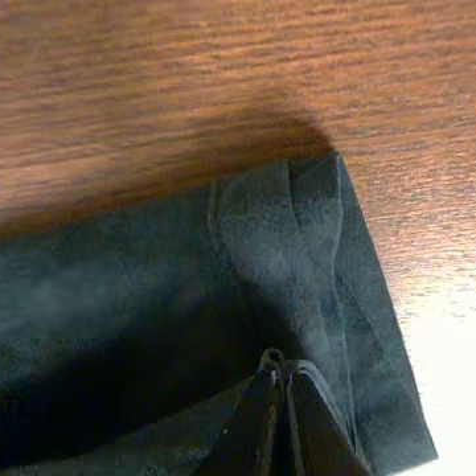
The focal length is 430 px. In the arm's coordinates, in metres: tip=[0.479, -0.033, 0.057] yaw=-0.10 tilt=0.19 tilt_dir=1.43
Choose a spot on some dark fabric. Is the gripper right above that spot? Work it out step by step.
Dark fabric: at (68, 337)
Spot straight below the gripper: (279, 300)
Gap right in the image ~ -0.080 m
Gap up in the image ~ -0.018 m
Image right, in the arm's axes = (cos(yaw), sin(yaw)) = (cos(-0.10), sin(-0.10)) = (0.995, -0.100)
Image up, in the arm's axes = (-sin(yaw), cos(yaw)) = (0.100, 0.995)
Move = gap right * image right + gap up * image up = -0.080 * (0.995, -0.100) + (-0.018) * (0.100, 0.995) = (-0.081, -0.010) m
Goal = tip + move = (0.479, -0.033) + (-0.081, -0.010) = (0.398, -0.043) m
Length of the move = sqrt((-0.081)**2 + (-0.010)**2) = 0.082 m
Lined up (within 0.02 m)? 0.082 >= 0.02, so no
